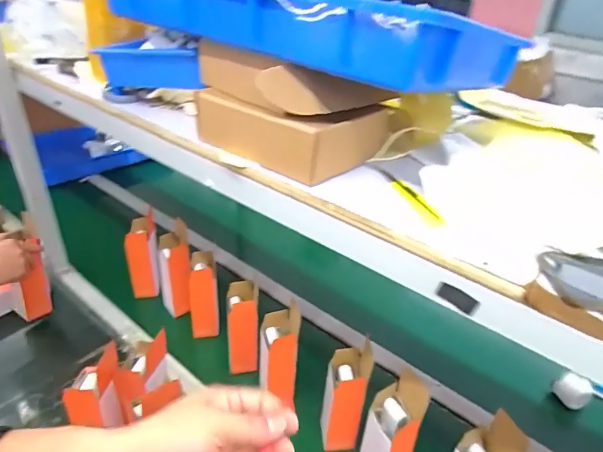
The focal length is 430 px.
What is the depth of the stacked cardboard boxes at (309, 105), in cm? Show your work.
Opposite edges: (195, 95), (381, 147)
True span ≈ 26.6 cm
Span in the image = √((381 − 195)² + (147 − 95)²) = 193 px
Depth = focal length × true span / span in the image = 430 × 26.6 / 193 = 59.3 cm
